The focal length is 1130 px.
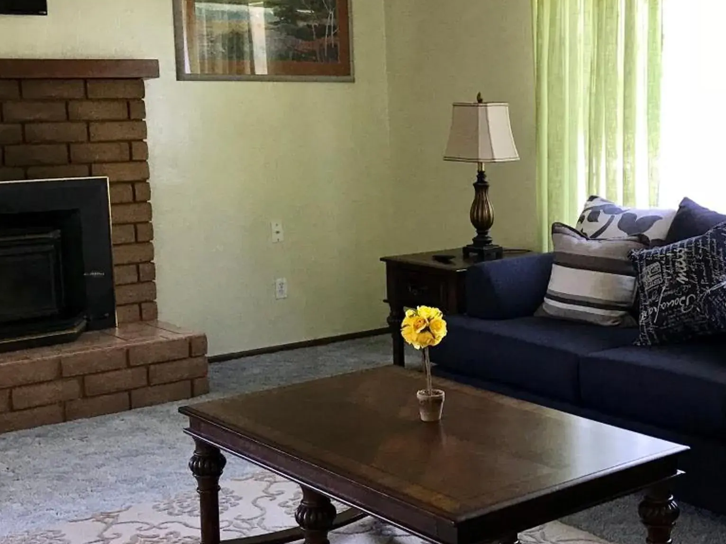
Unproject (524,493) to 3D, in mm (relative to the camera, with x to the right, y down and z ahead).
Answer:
(334, 460, 2332)

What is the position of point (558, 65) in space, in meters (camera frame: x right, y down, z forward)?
(0.89, -0.95, 5.11)

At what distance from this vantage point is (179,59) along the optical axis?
5.63 meters

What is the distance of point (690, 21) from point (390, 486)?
290cm

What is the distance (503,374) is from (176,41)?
2.52 m

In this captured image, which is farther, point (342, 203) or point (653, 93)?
point (342, 203)

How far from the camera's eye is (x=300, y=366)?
5.70 metres

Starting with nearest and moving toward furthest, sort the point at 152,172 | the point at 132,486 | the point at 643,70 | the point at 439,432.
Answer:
the point at 439,432 → the point at 132,486 → the point at 643,70 → the point at 152,172

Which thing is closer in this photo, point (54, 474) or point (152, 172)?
point (54, 474)

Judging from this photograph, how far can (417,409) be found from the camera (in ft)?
9.71

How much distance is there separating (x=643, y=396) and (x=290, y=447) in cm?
135

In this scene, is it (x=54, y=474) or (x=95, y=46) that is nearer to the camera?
(x=54, y=474)

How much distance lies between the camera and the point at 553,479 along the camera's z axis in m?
2.40

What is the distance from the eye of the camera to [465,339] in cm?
433

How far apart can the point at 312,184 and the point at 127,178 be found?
1060mm

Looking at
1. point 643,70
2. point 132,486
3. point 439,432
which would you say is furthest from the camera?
point 643,70

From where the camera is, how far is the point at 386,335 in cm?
636

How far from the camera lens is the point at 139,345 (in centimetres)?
501

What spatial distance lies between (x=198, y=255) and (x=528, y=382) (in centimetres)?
231

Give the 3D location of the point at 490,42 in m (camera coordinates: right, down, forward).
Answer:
(0.63, -1.14, 5.60)

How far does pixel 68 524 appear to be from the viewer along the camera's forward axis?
3.64 meters

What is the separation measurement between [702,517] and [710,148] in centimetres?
173

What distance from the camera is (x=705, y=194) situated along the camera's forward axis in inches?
179
